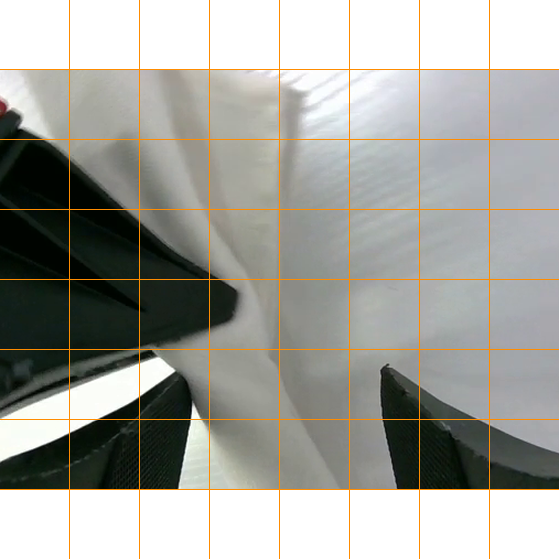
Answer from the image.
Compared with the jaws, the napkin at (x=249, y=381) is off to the left.
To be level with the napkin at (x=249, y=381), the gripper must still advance 0.3 inches.
